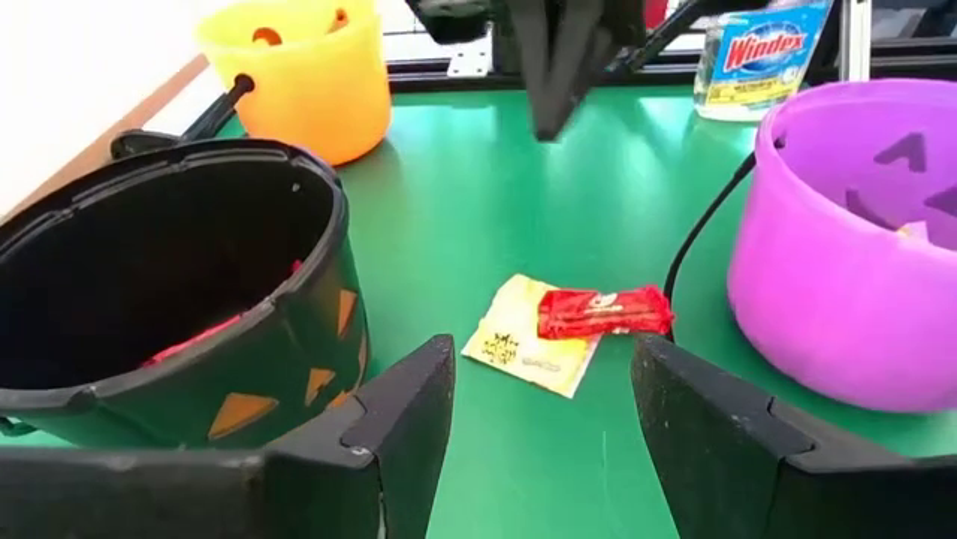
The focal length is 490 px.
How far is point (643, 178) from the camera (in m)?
0.461
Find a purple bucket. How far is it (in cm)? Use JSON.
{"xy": [853, 256], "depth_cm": 21.6}
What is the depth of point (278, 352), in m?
0.201
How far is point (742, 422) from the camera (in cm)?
6.4
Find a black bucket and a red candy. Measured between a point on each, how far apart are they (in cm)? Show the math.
Black bucket: pixel (163, 285), depth ≈ 30.5 cm
Red candy: pixel (603, 312), depth ≈ 32.9 cm
Gap across the image ≈ 28.6 cm
Depth gap = 32.9 − 30.5 = 2.4 cm
Total distance = √(gap across the image² + depth gap²) = √(28.6² + 2.4²) = 28.7 cm
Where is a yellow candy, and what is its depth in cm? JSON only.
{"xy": [516, 352], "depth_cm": 32.3}
